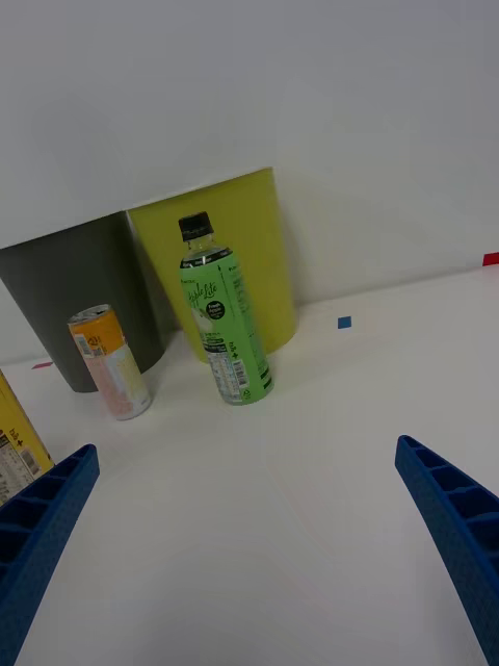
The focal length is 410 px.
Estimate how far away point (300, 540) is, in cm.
27.9
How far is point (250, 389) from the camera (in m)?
0.446
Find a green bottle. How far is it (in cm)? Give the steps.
Position in the image: (213, 285)
Opposite edges: (192, 216), (248, 403)
Span in pixels = sqrt((248 - 192)^2 + (403 - 216)^2) = 195 px
Physical span ≈ 20.6 cm
Depth = focal length * physical span / span in pixels = 410 * 20.6 / 195 = 43.3 cm
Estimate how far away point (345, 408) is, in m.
0.400
